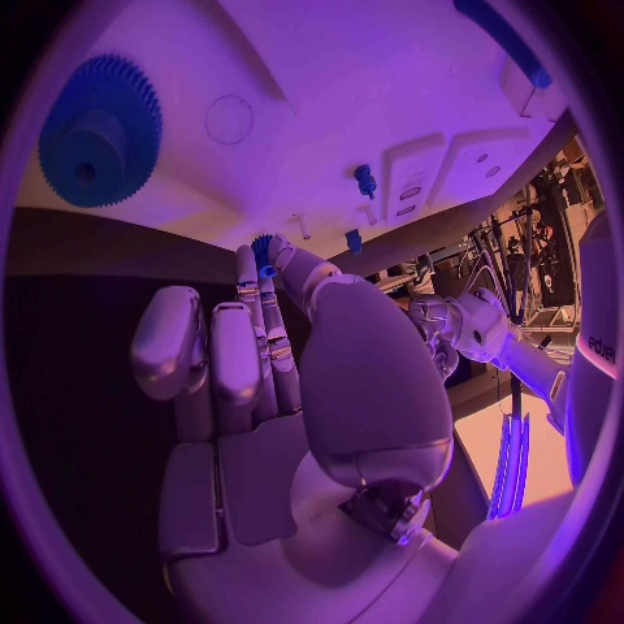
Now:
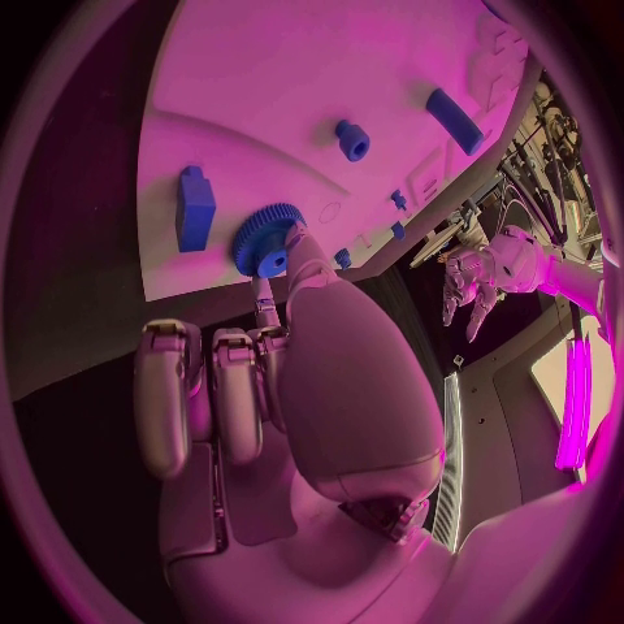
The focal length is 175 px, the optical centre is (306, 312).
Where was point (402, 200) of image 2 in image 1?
[371, 184]
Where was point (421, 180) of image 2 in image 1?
[405, 170]
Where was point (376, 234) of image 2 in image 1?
[321, 232]
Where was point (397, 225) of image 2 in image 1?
[353, 233]
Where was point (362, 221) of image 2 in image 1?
[301, 189]
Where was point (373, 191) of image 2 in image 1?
[328, 134]
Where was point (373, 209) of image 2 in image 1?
[323, 178]
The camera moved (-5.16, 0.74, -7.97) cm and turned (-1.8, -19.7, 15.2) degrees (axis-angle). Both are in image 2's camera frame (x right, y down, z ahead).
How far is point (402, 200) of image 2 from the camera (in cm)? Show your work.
Same point in image 1: (371, 184)
Lens distortion: too large to triangulate
Depth by eye ≈ 17.2 cm
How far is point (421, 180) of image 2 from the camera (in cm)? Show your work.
Same point in image 1: (405, 170)
Lens distortion: too large to triangulate
Depth by eye ≈ 16.0 cm
